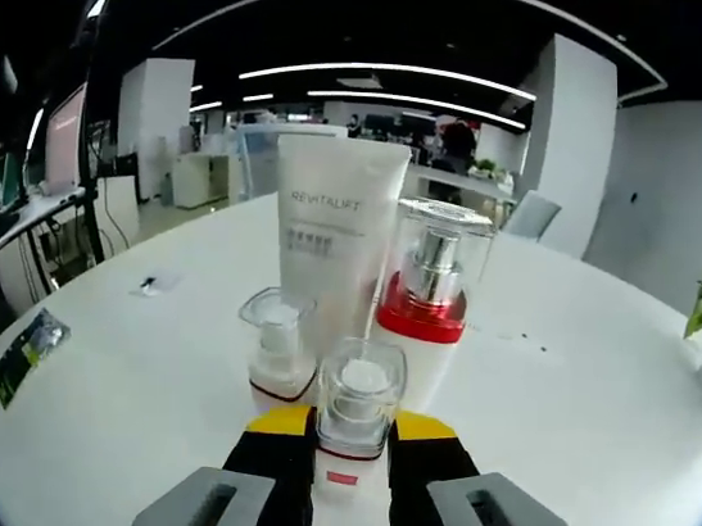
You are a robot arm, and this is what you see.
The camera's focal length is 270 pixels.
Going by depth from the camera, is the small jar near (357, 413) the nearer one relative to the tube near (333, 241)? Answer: yes
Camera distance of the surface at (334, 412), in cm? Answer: about 8.1 centimeters
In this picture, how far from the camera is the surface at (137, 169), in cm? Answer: about 305.2 centimeters
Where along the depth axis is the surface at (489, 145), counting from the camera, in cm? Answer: about 462.4 centimeters
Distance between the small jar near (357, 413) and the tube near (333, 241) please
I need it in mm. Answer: about 67 millimeters
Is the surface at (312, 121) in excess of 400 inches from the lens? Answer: no
